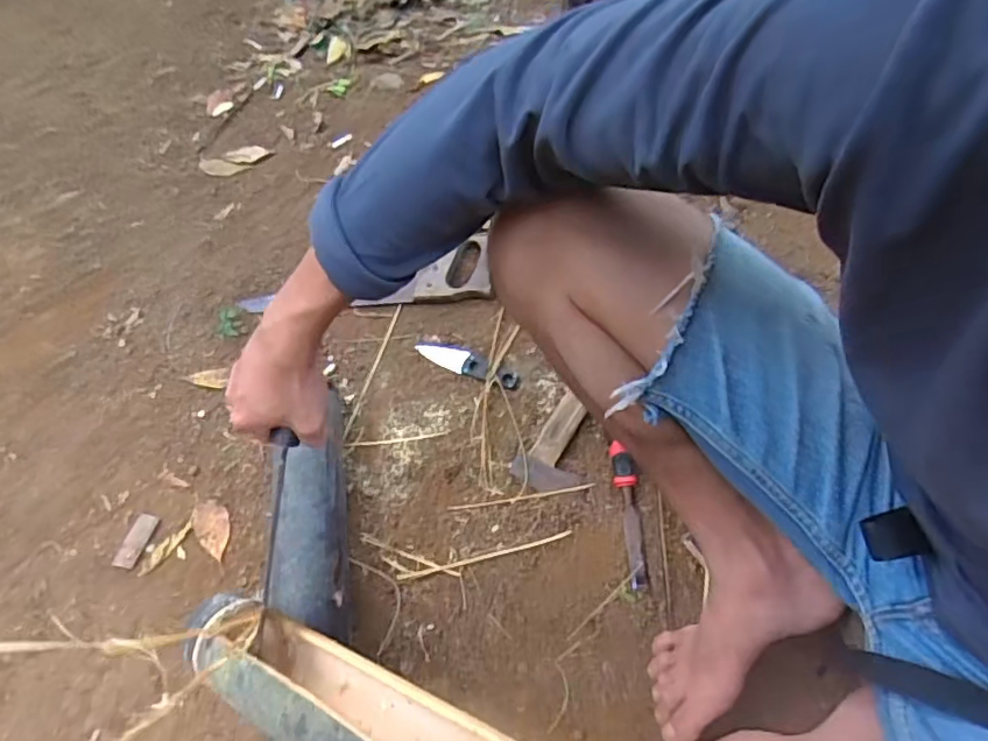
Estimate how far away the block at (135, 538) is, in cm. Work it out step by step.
Edge pixels: (151, 514), (119, 568)
Actual size across the line of sight ≈ 7.5 cm
Size in pixels = √((151 − 119)² + (568 − 514)²) = 63 px
Focal length ≈ 650 px
Depth = focal length × actual size / size in pixels = 650 × 7.5 / 63 = 77.4 cm
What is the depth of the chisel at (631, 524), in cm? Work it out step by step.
Edge pixels: (619, 442), (643, 590)
Actual size across the line of sight ≈ 17.0 cm
Size in pixels = √((643 − 619)² + (590 − 442)²) = 150 px
Depth = focal length × actual size / size in pixels = 650 × 17.0 / 150 = 73.7 cm
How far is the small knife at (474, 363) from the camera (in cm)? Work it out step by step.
Edge pixels: (414, 346), (520, 379)
Actual size across the line of sight ≈ 14.8 cm
Size in pixels = √((520 − 414)² + (379 − 346)²) = 111 px
Depth = focal length × actual size / size in pixels = 650 × 14.8 / 111 = 86.7 cm
